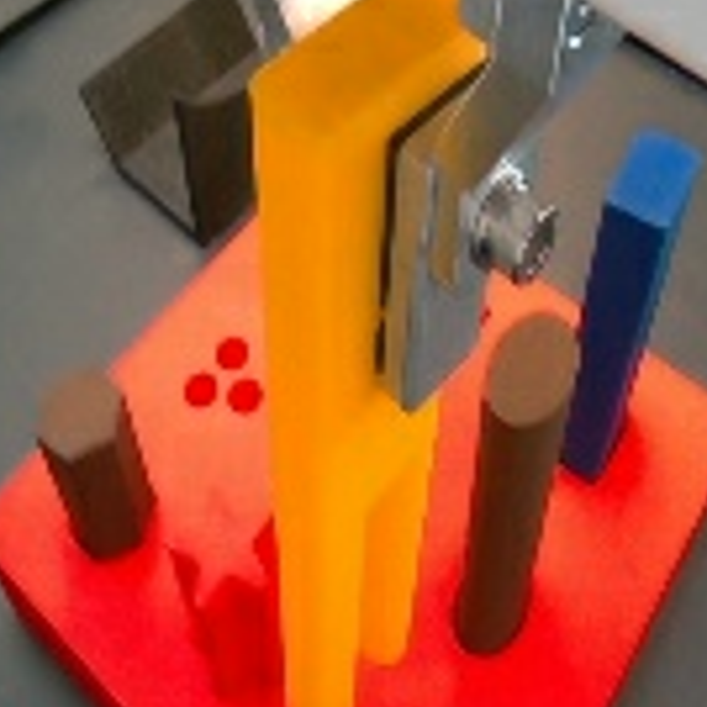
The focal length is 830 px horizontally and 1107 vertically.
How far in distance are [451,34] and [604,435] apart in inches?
8.47

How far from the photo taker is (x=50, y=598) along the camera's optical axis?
0.31 meters

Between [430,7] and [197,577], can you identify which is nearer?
[430,7]

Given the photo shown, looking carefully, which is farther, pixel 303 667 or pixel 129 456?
pixel 129 456

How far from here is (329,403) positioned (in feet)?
0.47

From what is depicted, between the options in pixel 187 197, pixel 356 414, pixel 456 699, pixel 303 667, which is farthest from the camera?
pixel 187 197

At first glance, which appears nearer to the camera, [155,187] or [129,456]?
[129,456]

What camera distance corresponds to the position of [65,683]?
13.55 inches

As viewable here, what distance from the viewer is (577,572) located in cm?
31.2

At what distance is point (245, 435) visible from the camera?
0.35 metres

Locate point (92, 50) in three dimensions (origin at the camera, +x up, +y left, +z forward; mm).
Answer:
(156, 181, 586)

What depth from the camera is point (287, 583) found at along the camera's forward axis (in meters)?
0.18

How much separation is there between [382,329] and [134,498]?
0.20m

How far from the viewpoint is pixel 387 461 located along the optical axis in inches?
6.64

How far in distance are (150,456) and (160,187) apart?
19.1cm

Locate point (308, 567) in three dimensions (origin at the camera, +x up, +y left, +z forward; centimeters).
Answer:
(-3.3, 0.9, 16.9)

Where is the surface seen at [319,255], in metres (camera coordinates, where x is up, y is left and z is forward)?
(0.011, 0.005, 0.127)

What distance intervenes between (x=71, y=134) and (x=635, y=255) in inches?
15.41

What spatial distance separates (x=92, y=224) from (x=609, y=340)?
0.32 m

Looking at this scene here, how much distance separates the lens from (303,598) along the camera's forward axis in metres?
0.17

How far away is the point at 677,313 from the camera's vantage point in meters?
0.45

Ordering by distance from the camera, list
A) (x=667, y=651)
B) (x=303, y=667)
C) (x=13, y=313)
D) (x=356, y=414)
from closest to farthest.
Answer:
(x=356, y=414) → (x=303, y=667) → (x=667, y=651) → (x=13, y=313)

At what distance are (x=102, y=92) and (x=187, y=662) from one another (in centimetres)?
30.7
